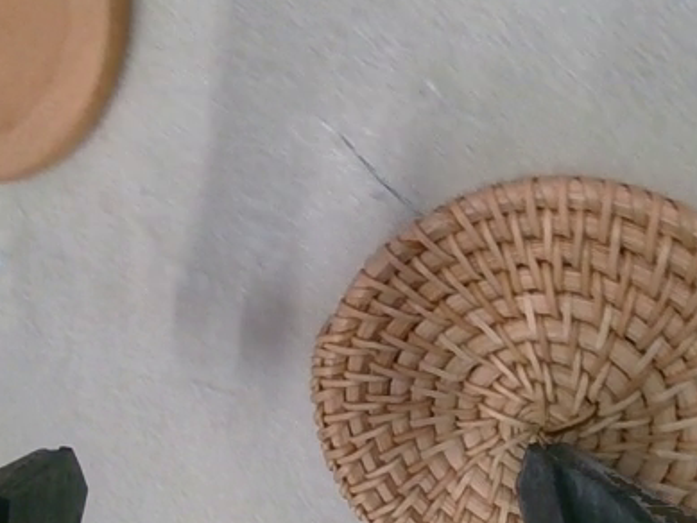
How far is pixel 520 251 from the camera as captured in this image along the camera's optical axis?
14.3cm

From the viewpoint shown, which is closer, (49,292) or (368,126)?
(368,126)

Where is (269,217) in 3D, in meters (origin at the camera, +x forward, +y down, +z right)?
(0.165, -0.009, -0.017)

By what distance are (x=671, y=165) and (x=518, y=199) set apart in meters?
0.026

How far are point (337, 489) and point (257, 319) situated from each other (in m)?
0.044

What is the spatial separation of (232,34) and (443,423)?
8.9 cm

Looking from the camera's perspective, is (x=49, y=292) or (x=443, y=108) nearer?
(x=443, y=108)

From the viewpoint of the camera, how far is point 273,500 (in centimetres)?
18.5

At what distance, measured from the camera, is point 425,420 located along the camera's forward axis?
159 mm

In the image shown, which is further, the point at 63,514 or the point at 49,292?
the point at 49,292

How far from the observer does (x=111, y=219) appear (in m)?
0.180

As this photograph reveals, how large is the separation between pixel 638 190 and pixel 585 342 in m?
0.029

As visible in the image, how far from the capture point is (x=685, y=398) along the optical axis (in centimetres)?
13.8

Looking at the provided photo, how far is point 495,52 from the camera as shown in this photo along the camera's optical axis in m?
0.140

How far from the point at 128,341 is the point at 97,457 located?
1.52 inches

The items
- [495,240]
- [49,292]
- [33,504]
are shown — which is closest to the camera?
[33,504]

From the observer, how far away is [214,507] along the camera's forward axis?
0.192 meters

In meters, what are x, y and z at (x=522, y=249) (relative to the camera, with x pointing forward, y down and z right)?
(0.143, -0.002, 0.032)

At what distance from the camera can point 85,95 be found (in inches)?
6.58

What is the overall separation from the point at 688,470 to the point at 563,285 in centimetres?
4.2

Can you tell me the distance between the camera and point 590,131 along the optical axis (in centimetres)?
13.8

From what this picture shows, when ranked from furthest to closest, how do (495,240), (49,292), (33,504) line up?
(49,292) > (495,240) > (33,504)

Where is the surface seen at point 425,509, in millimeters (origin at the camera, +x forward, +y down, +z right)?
(163, 54, 17)
